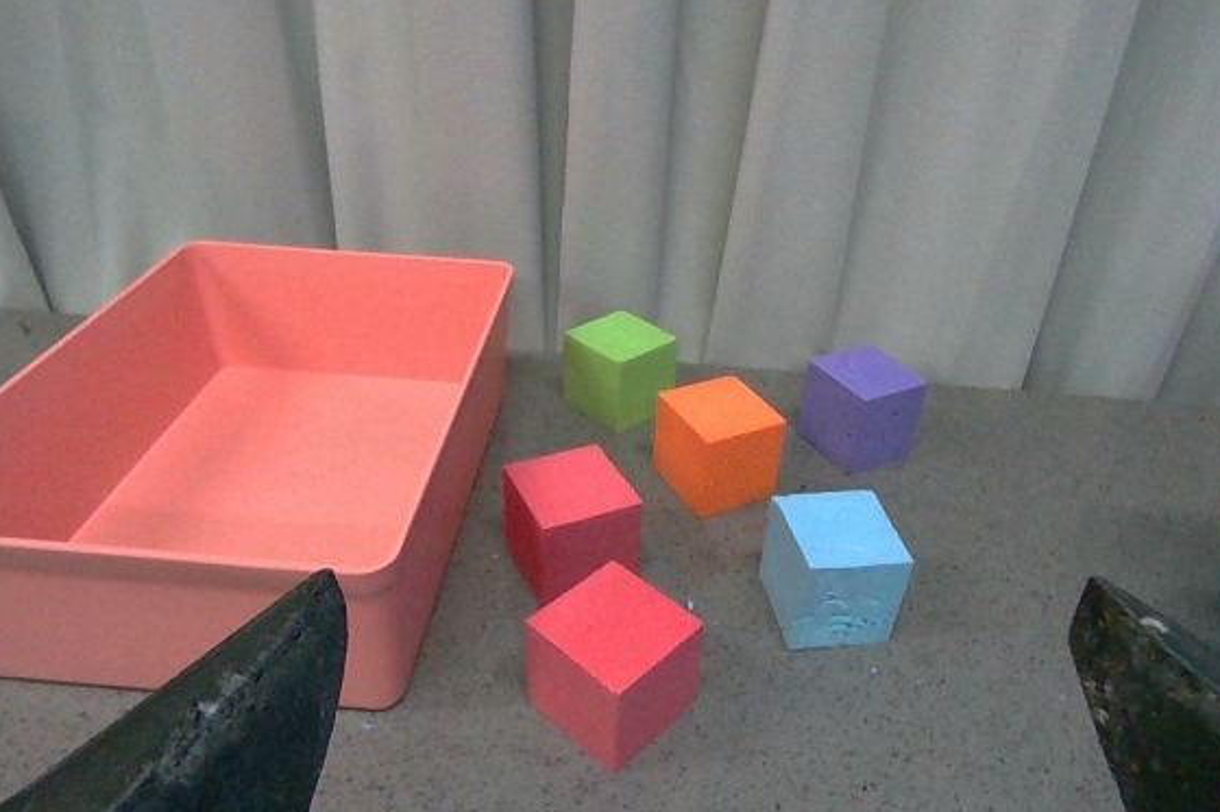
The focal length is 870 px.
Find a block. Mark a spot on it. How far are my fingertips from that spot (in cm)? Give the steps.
Where the fingertips would meet: pixel (709, 604), depth ≈ 10.2 cm
Block: pixel (611, 645), depth ≈ 38.8 cm
Ahead = object depth - fingertip depth = 38.8 - 10.2 = 28.6 cm
Right of the fingertips ≈ -1.5 cm
Down from the fingertips ≈ 7.0 cm
Distance = sqrt(ahead^2 + right^2 + down^2) = sqrt(28.6^2 + (-1.5)^2 + 7.0^2) = 29.5 cm
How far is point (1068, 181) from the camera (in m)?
0.619
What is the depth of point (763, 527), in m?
0.554
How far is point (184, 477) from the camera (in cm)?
56.7
